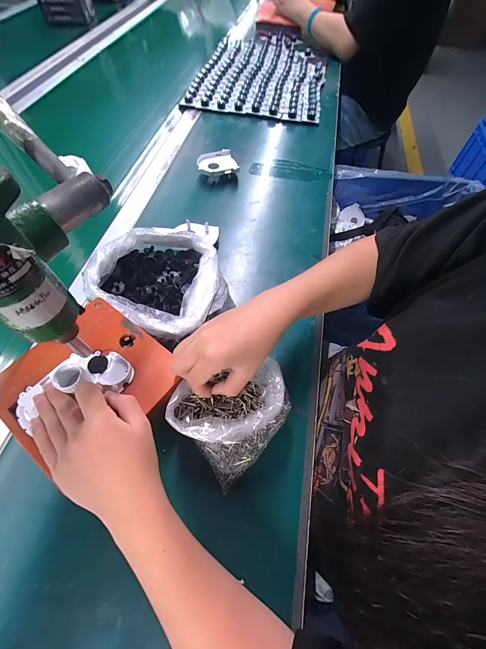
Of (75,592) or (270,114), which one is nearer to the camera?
(75,592)

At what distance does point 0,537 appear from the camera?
0.921ft

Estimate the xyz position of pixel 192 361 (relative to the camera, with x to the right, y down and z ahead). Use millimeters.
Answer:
(-49, 35, 270)

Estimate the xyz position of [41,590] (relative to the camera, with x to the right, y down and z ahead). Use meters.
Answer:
(-0.188, 0.248, 0.261)

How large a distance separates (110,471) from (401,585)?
8.11 inches

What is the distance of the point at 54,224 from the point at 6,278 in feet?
0.170

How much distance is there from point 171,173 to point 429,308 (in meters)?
0.567

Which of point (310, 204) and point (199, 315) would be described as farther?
point (310, 204)

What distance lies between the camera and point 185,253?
0.454 meters

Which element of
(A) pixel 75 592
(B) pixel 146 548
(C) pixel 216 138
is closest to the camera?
(B) pixel 146 548

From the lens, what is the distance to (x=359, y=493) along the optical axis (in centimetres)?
21.0

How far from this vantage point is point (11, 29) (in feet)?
3.482

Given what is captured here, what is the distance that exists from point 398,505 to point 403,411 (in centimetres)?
6.1

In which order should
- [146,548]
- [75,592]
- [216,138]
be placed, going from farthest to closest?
[216,138] > [75,592] > [146,548]

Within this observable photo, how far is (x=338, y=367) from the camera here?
36.9cm

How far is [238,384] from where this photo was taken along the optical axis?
27.4 centimetres

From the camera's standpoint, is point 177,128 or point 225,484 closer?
point 225,484

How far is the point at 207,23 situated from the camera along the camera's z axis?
145.0 centimetres

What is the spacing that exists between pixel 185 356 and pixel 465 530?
22.7 cm

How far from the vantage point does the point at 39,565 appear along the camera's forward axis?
27.1 centimetres

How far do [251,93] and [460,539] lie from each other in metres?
0.939

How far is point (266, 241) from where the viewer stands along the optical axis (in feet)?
1.615

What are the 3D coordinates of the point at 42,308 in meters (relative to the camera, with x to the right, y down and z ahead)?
(-0.131, -0.010, 0.182)
